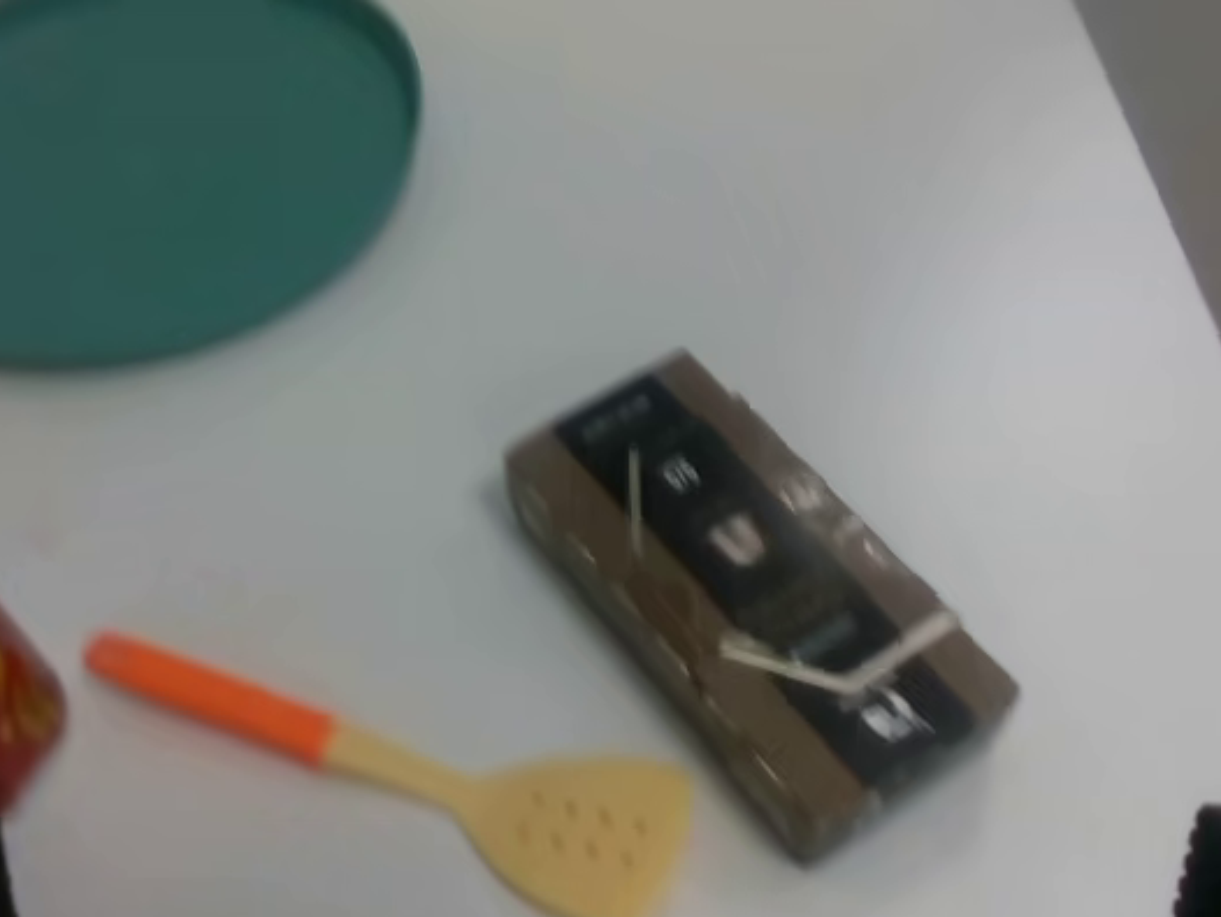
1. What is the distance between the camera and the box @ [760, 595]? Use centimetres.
About 38.0 centimetres
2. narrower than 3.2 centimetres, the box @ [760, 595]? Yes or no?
No
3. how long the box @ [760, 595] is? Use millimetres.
About 143 millimetres
